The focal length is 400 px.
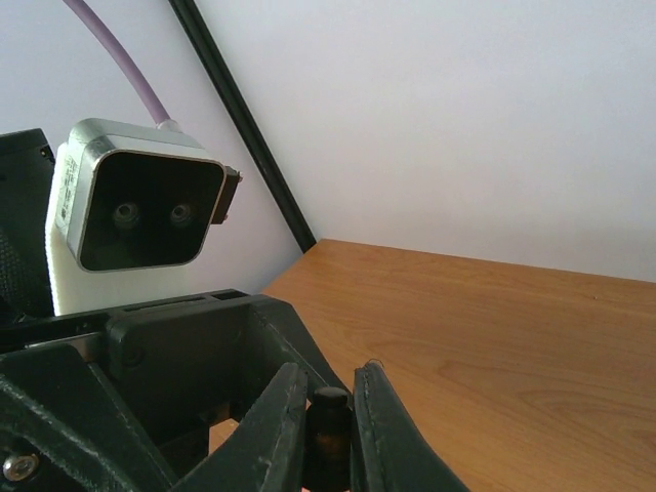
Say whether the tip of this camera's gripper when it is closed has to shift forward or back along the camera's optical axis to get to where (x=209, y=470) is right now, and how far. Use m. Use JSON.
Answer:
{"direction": "back", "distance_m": 0.045}

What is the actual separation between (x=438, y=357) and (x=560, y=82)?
0.322m

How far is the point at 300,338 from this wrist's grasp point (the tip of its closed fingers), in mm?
60

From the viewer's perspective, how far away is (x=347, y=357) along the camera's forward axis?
0.543 meters

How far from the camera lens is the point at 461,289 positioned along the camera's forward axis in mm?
562

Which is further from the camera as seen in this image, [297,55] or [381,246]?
[381,246]

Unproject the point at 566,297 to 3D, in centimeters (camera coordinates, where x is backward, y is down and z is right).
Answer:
(-47.5, 6.3, 28.4)

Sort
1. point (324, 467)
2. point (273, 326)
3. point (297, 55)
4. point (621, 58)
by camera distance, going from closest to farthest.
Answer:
point (324, 467) < point (273, 326) < point (621, 58) < point (297, 55)

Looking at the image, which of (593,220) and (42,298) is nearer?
(42,298)

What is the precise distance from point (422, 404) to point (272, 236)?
0.518m

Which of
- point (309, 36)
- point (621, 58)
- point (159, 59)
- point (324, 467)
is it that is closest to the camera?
point (324, 467)

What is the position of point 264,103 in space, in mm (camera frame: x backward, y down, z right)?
(-721, -256, -115)

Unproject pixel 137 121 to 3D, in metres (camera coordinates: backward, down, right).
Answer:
(-0.667, -0.207, -0.319)

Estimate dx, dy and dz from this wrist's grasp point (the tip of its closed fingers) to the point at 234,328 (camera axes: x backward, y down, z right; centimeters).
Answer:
(-6.6, 0.0, -3.9)

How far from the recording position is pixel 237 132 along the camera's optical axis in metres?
0.785

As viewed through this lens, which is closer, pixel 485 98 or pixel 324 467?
pixel 324 467

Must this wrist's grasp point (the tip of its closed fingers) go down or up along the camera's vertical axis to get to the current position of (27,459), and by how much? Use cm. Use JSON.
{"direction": "down", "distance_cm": 2.0}

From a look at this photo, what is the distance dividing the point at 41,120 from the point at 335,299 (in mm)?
519

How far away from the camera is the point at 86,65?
2.007 feet

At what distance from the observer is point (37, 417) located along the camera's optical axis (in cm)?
9.2

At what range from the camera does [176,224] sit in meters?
0.137

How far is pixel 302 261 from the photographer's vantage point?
2.695 feet

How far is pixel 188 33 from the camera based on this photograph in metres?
0.702

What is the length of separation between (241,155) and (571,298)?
2.014 ft

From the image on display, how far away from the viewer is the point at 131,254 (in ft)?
0.433

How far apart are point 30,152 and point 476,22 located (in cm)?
40.9

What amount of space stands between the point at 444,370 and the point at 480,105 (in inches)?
12.10
